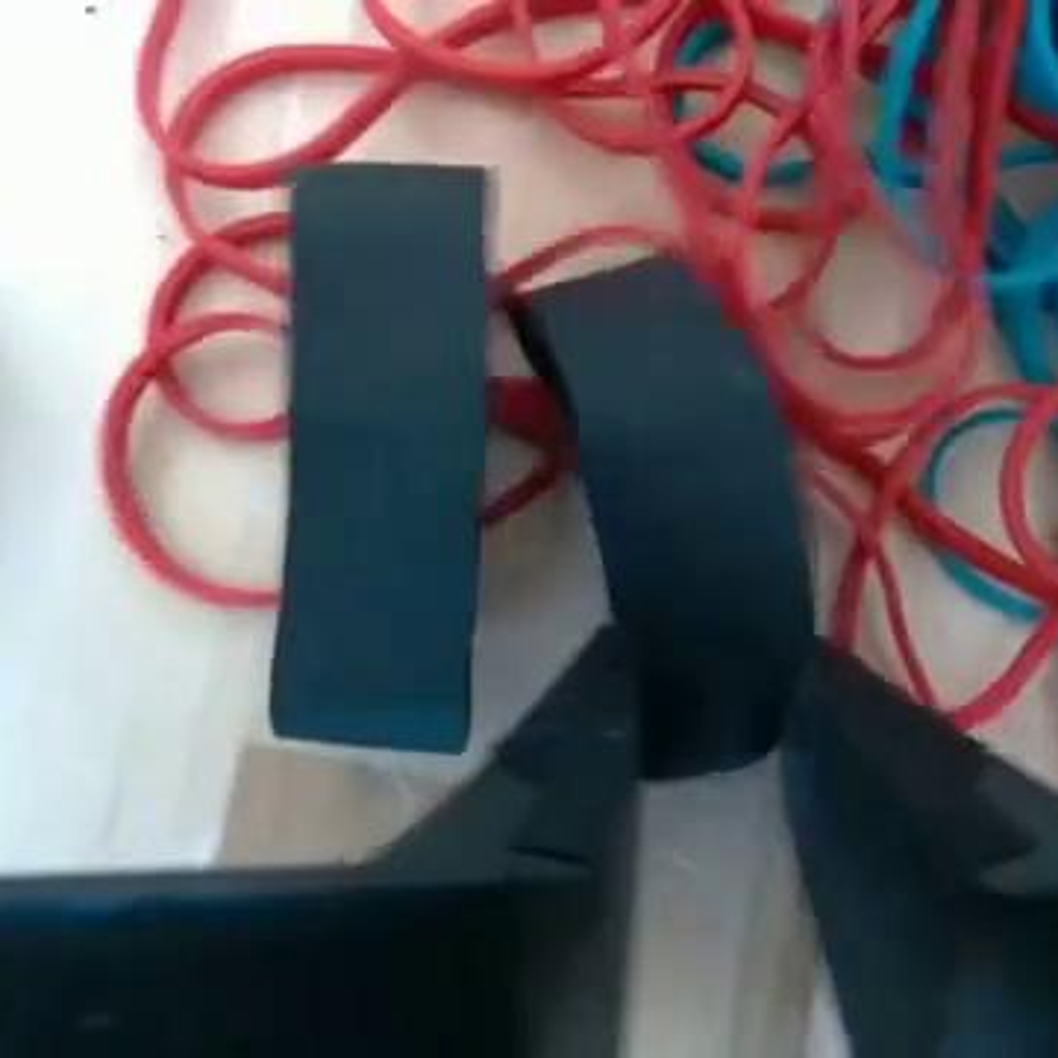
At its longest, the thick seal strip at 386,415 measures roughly 0.055m.
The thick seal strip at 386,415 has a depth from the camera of 0.087m.
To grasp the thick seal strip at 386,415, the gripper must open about 0.018m.
